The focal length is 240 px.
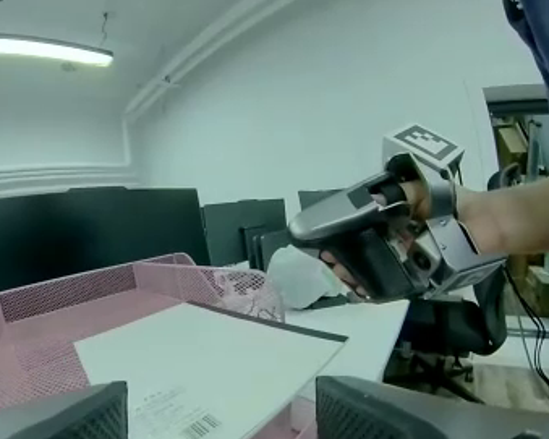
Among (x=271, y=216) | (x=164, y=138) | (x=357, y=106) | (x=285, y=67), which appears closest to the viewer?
(x=271, y=216)

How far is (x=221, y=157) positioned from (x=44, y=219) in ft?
7.82

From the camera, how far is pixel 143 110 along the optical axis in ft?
9.32

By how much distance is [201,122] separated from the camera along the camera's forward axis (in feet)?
8.81

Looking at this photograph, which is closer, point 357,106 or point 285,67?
point 357,106

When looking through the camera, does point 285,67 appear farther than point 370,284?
Yes

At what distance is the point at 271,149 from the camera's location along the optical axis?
2298 millimetres

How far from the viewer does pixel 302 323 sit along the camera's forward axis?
0.64 metres

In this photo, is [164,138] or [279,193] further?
[164,138]

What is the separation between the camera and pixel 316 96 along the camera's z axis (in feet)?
6.66

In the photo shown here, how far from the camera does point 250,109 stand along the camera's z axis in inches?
92.86

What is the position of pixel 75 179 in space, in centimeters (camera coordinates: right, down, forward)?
(-242.9, -61.5, 245.7)

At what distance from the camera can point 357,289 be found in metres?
0.23

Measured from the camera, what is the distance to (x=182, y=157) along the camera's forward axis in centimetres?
289.3

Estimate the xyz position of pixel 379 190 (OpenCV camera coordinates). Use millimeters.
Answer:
(95, -28, 224)

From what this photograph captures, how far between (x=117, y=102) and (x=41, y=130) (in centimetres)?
109.1

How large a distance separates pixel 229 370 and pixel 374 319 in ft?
2.08

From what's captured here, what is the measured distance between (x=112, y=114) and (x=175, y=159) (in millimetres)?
1143

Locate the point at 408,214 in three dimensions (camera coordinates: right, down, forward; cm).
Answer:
(12.1, -0.7, 21.7)

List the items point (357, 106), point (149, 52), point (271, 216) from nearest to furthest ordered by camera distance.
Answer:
point (271, 216)
point (357, 106)
point (149, 52)

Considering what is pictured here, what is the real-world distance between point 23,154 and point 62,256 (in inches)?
120.61

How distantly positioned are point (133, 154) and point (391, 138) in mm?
3639

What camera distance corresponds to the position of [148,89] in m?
2.52
